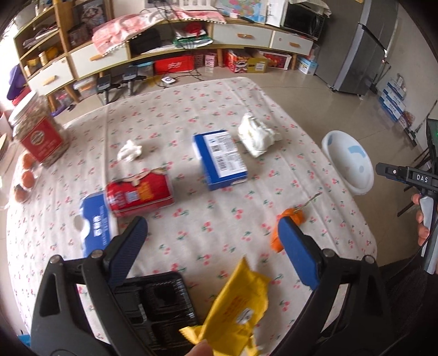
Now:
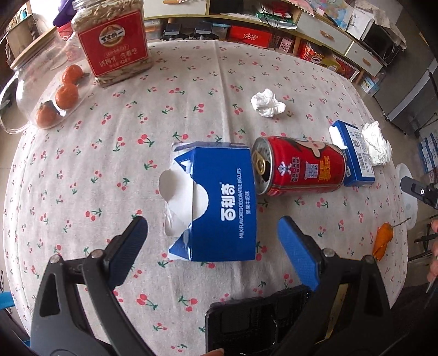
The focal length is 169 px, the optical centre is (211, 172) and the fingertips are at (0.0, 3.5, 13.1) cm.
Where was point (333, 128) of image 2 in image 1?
[194, 143]
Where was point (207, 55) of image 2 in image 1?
[100, 123]
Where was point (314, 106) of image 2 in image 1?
[182, 129]
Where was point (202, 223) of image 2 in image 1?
[87, 239]
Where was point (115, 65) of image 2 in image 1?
[47, 153]
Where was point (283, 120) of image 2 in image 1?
[146, 157]
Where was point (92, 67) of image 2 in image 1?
[36, 158]
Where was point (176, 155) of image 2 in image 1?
[80, 205]
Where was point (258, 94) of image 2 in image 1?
[123, 147]
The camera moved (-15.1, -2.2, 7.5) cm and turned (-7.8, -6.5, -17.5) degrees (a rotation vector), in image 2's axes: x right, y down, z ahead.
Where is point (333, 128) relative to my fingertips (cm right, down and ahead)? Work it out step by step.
Match in image 1: (194, 143)
Lens distortion: too large to triangulate
Depth ~ 18.8 cm
Right of the camera ~ 17.2 cm
Down from the camera ~ -6.3 cm
Offset = (right, down, depth) - fingertips = (17.2, -6.3, 18.8) - (0.0, 3.5, 13.1) = (17.2, -9.8, 5.7) cm
Between the fingers? no
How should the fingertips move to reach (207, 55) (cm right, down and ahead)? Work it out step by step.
Match in image 1: (100, 123)
Lens distortion: too large to triangulate
Depth ~ 22.3 cm
Right of the camera ~ -0.6 cm
Down from the camera ~ -18.7 cm
Offset = (right, down, depth) - fingertips = (-0.6, -18.7, 22.3) - (0.0, 3.5, 13.1) = (-0.6, -22.2, 9.2) cm
Between the fingers? no
